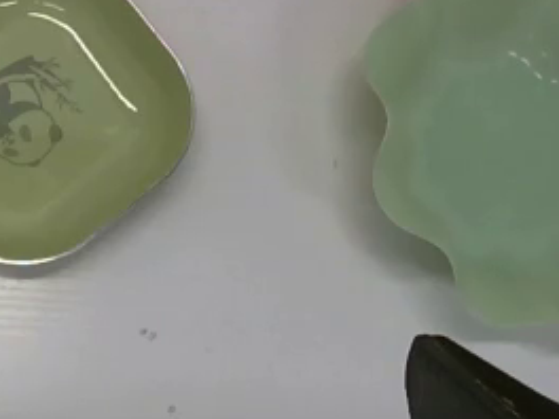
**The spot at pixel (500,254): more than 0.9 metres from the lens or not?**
No

